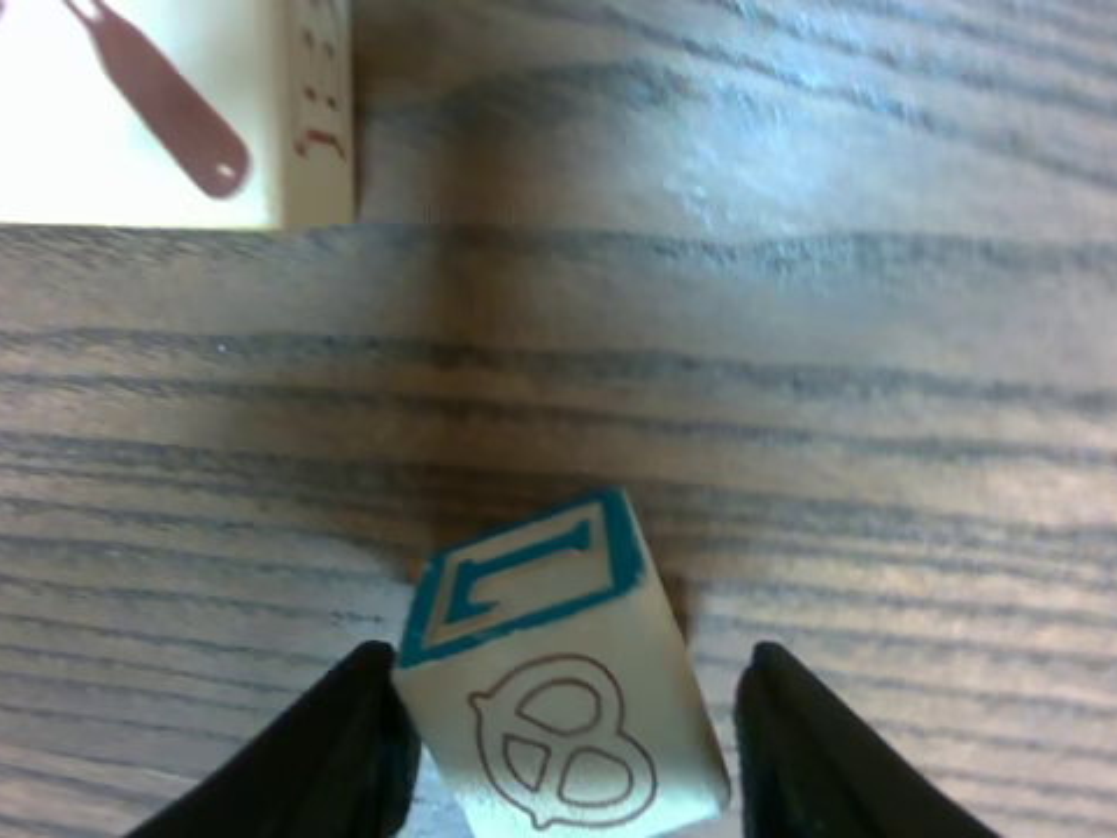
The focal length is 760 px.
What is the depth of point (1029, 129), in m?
0.094
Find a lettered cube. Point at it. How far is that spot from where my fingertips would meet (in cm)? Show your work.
Where the fingertips would meet: pixel (546, 688), depth ≈ 9.5 cm
Lettered cube: pixel (543, 676), depth ≈ 8.1 cm
Ahead = object depth − fingertip depth = 8.1 − 9.5 = -1.4 cm
Right of the fingertips ≈ 0.0 cm
Down from the fingertips ≈ -0.6 cm
Total distance = √(ahead² + right² + down²) = √((-1.4)² + 0.0² + (-0.6)²) = 1.5 cm
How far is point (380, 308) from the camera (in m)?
0.099
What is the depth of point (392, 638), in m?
0.113
